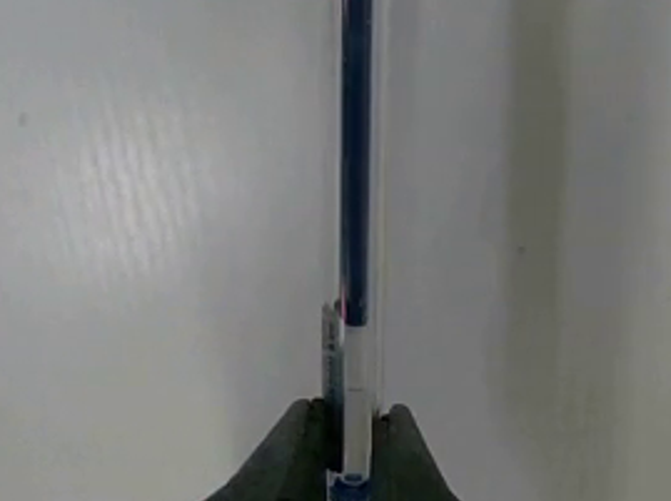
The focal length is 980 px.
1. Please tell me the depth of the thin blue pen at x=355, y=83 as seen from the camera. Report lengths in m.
0.135 metres
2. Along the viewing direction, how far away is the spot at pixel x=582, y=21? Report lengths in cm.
17.2 centimetres
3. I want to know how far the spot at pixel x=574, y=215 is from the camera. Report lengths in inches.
7.3 inches
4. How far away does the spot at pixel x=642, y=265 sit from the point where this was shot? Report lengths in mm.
186 millimetres
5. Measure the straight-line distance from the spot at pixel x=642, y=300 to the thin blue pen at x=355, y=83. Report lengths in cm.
8.5 centimetres
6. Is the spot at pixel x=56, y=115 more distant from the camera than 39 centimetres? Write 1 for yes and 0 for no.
0
